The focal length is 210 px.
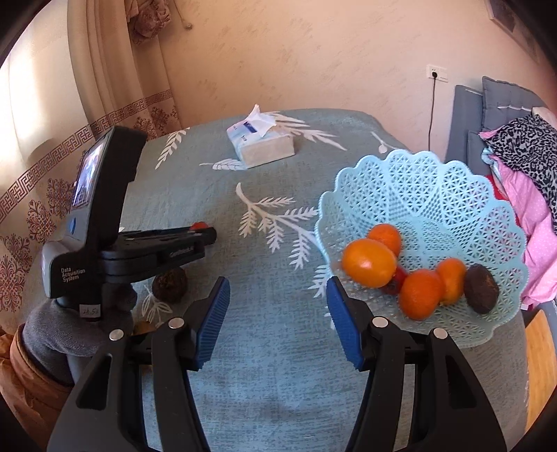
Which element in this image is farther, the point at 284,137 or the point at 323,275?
the point at 284,137

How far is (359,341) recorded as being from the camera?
0.219 feet

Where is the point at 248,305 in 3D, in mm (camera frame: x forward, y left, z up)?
(180, 24, -68)

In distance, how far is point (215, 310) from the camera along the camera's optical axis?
9.0 cm

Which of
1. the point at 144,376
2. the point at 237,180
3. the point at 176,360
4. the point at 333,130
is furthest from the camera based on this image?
the point at 333,130

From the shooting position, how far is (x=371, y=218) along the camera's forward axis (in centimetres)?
21.7

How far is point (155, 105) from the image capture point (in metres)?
0.859

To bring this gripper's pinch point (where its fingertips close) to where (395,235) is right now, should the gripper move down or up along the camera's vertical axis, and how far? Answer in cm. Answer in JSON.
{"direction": "up", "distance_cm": 3.0}

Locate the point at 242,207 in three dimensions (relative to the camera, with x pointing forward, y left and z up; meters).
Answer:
(0.276, 0.043, 0.028)

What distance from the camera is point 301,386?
0.406ft

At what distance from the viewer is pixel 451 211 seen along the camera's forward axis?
0.614ft

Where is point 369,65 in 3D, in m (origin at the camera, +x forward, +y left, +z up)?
(0.802, -0.495, 0.858)

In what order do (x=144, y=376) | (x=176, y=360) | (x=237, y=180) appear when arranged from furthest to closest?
(x=237, y=180), (x=144, y=376), (x=176, y=360)

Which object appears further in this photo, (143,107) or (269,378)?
(143,107)

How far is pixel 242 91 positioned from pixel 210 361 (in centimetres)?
114.3

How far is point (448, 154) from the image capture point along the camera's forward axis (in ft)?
3.497

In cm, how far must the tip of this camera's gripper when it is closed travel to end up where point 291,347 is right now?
6.0

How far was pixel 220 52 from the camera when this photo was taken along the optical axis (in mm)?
777

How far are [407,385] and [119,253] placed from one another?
0.213m

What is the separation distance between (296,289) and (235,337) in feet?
0.226

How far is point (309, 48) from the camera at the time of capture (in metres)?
0.773

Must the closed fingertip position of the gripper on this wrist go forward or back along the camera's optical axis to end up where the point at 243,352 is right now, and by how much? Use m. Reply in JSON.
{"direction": "forward", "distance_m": 0.020}

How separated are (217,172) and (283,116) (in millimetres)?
249

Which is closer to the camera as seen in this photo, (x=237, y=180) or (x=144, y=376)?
(x=144, y=376)

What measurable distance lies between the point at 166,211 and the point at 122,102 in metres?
0.688

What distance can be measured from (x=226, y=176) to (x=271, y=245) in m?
0.166

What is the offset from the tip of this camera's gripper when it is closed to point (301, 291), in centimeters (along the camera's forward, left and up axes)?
(5.4, -2.2, -1.9)
